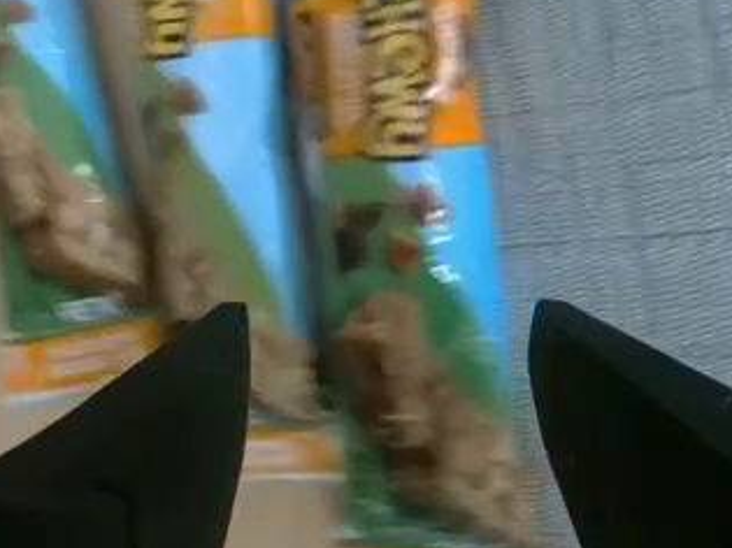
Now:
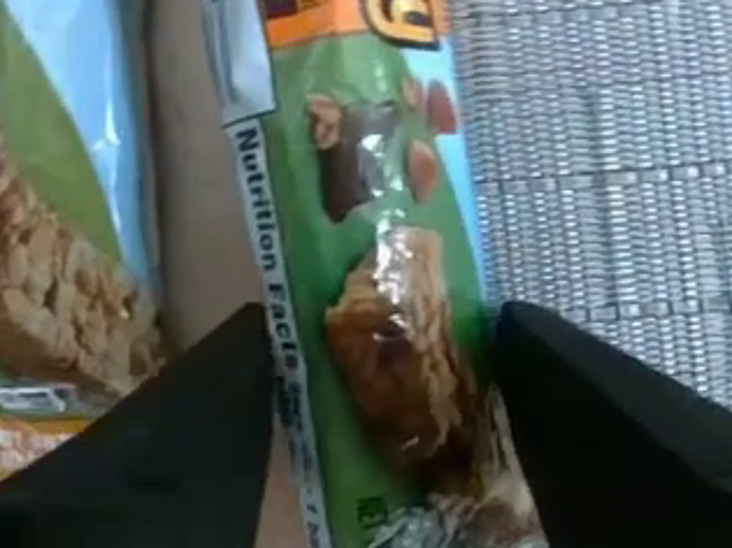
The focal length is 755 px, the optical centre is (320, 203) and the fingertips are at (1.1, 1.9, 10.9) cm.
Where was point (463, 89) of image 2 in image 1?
[518, 172]
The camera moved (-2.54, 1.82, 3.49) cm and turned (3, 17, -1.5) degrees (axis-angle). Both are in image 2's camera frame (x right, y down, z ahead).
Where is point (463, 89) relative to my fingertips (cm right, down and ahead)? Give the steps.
Same point in image 1: (518, 172)
Lens distortion: small
Corrected for the turn = (518, 172) rotated by (-3, -17, 1.5) degrees = (290, 214)
Disparity in x = 290 - 463 = -173 px
Pixels from centre = 290 - 320 = -30 px
Depth = (focal length * move right - pixels from centre * move ahead) / disparity = (755 * (-2.54) - (-30) * 3.49) / (-173) = (-1917.7 - (-104.7)) / (-173) = -1813 / (-173) = 10.5 cm
Right of the camera = (x - centre x) * depth / focal length = (463 - 320) * 10.5 / 755 = 2.0 cm
Down from the camera = (y - centre y) * depth / focal length = (89 - 203) * 10.5 / 755 = -1.6 cm
From the fingertips = (right, down, depth) - fingertips = (2.0, -1.6, 10.5) - (1.1, 1.9, 10.9) = (0.9, -3.5, -0.4) cm
Between the fingers? no
